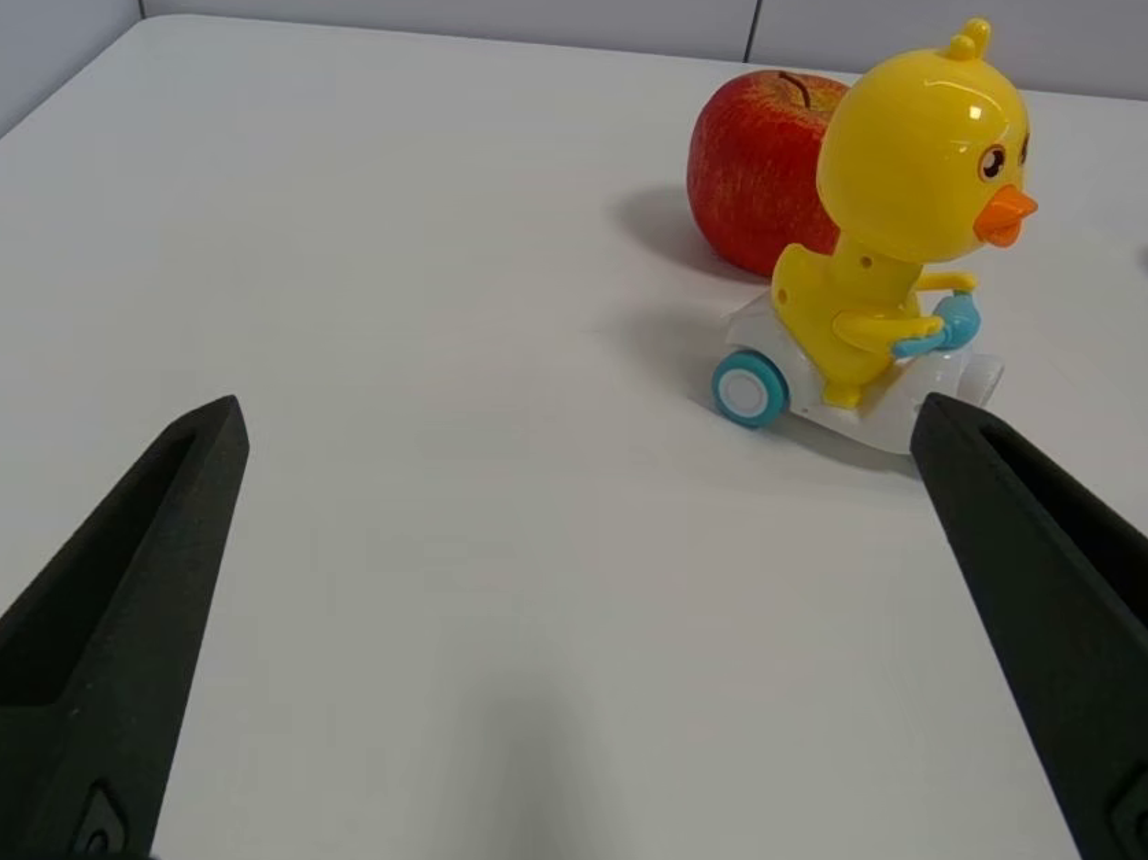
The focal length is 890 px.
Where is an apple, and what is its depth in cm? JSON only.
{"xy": [764, 117], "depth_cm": 33.4}
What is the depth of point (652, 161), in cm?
46.1
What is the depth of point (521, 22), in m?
0.592
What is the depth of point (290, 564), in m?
0.238
